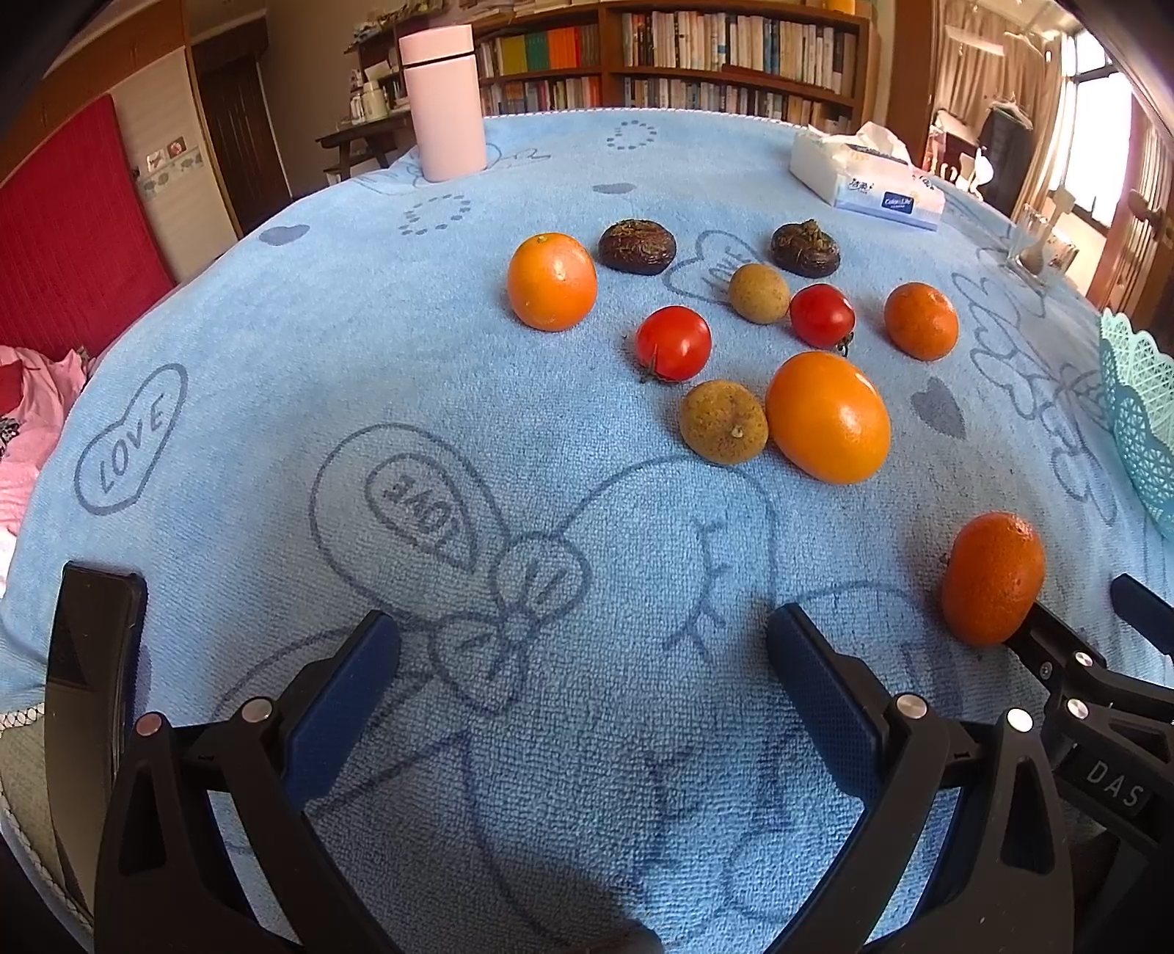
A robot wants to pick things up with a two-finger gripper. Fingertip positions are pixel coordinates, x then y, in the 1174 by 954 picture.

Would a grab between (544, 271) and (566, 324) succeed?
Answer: Yes

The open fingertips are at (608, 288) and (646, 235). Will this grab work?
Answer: No

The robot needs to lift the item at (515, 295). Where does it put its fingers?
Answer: [[453, 315], [651, 282]]

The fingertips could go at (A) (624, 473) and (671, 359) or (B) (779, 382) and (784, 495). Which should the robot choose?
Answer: B

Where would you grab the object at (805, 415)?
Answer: [[740, 379], [852, 526]]

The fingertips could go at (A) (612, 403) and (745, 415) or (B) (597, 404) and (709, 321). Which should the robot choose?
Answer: B

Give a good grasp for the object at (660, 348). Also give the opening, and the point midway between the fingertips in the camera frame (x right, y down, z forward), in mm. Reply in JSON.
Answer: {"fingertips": [[575, 359], [762, 367]], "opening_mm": 71, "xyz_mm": [33, -45, 159]}

